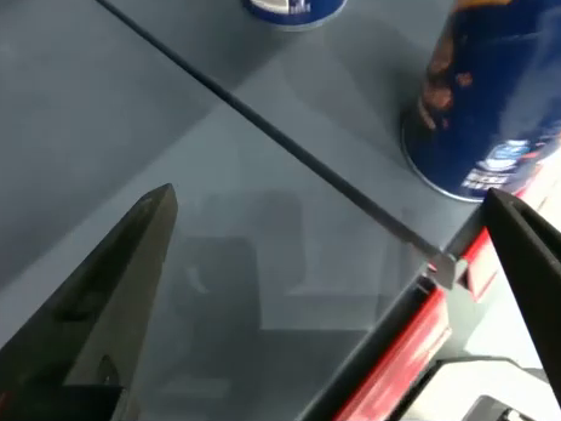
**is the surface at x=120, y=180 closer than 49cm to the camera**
Yes

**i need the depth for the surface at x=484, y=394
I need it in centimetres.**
Maybe 76.7cm.

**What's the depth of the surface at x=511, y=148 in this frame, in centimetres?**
14.1cm from the camera.

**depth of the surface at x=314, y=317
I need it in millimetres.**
It's about 167mm away.

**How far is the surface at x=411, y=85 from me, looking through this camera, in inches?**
8.3in, roughly.

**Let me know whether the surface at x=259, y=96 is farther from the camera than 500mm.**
No

